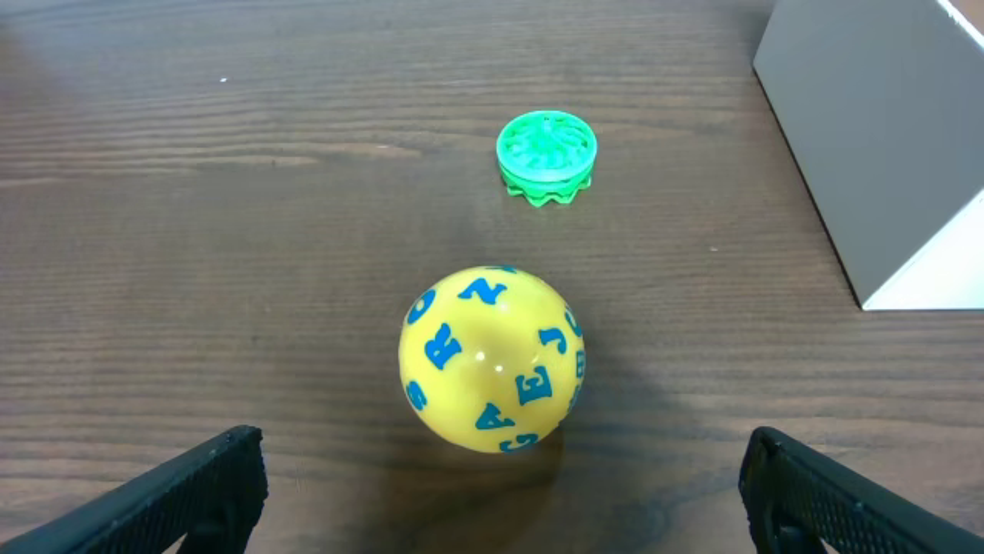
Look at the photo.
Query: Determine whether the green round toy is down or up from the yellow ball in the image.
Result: Up.
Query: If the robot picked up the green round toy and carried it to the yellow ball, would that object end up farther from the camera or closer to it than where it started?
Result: Closer.
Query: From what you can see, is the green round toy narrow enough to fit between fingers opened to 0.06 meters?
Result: Yep.
